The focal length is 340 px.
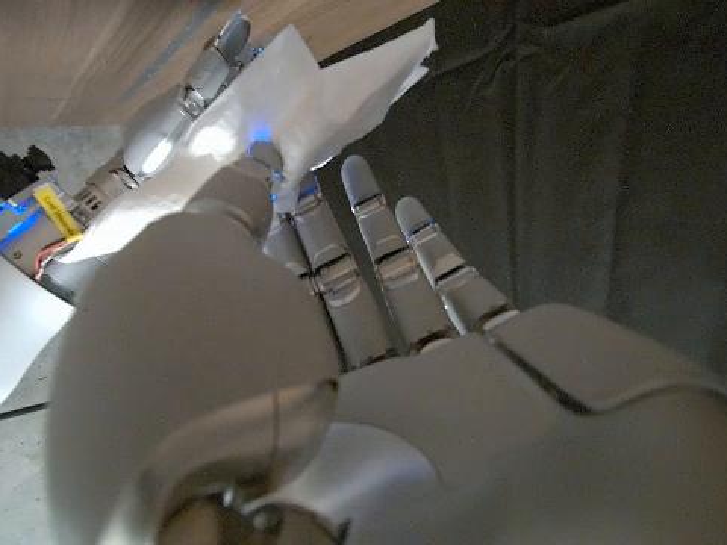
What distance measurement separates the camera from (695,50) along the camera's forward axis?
0.342m

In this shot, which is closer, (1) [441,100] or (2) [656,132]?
(2) [656,132]

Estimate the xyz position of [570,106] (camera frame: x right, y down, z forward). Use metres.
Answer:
(0.228, -0.170, 0.408)

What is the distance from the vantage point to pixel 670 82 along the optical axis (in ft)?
1.171

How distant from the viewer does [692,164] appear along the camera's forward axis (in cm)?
36.3

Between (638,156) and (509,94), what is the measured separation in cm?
15.1

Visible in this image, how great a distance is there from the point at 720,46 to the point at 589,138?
0.104 metres

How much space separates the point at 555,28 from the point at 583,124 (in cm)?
10.1

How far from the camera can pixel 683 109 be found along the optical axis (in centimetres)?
35.6

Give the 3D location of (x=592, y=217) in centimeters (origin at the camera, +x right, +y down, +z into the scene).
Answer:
(26.5, -5.9, 42.5)

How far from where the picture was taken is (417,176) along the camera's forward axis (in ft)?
1.814

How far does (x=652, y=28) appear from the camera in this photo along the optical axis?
0.352 metres

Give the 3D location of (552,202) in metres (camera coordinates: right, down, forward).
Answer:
(0.230, -0.080, 0.447)

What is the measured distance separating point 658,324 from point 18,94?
37.23 inches

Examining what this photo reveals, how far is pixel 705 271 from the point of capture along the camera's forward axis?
0.379 meters

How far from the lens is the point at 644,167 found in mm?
385

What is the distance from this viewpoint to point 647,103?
0.371 m

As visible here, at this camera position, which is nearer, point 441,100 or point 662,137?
point 662,137

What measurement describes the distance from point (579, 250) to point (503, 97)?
198 millimetres

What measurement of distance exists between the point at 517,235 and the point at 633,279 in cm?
13.1
